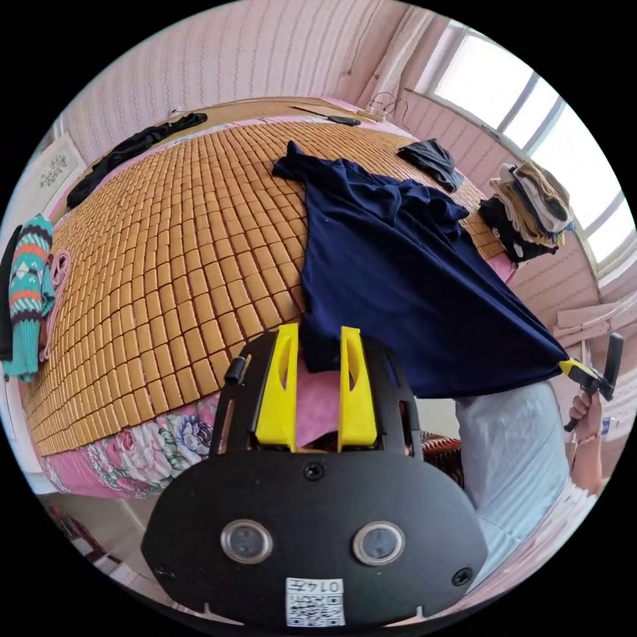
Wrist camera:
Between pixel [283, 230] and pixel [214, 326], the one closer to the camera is pixel [214, 326].
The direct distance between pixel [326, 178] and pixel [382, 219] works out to 16.6 centimeters.
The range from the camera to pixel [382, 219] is 34.7 centimeters.
